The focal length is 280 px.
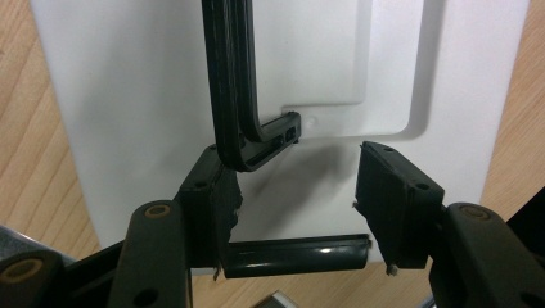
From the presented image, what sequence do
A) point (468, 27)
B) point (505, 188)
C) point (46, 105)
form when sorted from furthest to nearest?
point (505, 188), point (46, 105), point (468, 27)

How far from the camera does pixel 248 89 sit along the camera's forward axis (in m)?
0.060

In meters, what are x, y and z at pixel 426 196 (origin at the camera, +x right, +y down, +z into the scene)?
(0.038, 0.011, 0.069)

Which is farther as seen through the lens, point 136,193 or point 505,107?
point 505,107

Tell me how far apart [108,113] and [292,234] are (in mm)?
94

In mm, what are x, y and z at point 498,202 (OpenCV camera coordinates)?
(130, 28, 160)

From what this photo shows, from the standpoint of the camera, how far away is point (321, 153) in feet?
0.398

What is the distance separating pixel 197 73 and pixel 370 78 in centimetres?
6.9

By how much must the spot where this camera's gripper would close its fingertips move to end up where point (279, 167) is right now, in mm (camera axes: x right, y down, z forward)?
(-7, -2, 8)

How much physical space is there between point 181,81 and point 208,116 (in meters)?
0.017

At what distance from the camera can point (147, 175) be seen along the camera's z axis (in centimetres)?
11.8

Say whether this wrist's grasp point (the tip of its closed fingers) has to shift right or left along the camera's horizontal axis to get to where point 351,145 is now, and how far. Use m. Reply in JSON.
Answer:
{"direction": "right", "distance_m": 0.025}

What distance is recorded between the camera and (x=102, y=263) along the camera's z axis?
0.065m

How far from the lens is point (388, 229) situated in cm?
7.9

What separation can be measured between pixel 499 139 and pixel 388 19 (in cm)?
9.7

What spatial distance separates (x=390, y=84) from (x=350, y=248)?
76mm

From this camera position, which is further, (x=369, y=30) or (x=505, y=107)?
(x=505, y=107)

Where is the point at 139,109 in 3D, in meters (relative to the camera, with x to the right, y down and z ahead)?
(-0.052, -0.018, 0.109)

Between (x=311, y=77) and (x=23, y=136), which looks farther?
(x=23, y=136)

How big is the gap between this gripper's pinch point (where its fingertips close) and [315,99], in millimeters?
31

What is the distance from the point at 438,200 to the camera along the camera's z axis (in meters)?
0.069

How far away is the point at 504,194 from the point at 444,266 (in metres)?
0.129

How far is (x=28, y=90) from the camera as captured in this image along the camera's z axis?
12.8 cm

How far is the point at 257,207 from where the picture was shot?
5.00 inches

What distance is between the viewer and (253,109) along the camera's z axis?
0.063 meters

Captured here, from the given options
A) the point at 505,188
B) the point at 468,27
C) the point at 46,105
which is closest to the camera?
the point at 468,27

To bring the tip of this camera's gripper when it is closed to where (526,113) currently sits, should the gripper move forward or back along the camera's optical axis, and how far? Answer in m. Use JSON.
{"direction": "forward", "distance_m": 0.031}
